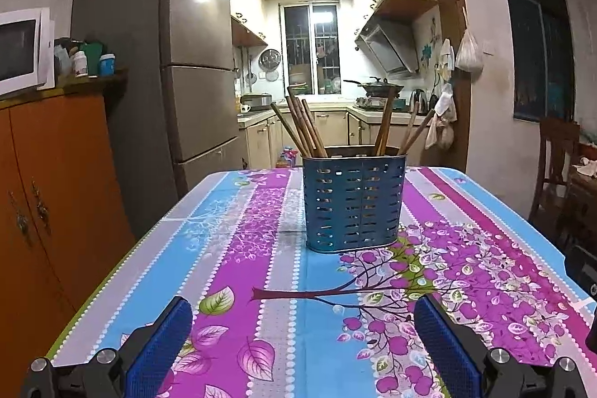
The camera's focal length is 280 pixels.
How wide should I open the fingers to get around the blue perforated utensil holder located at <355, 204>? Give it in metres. approx. 0.144 metres
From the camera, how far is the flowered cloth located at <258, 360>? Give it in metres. approx. 0.244 metres
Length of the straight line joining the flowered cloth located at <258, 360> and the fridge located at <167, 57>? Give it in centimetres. approx. 94.4 centimetres
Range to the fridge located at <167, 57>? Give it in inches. approx. 29.7 inches
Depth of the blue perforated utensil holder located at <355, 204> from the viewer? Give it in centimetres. approx. 38.2 centimetres
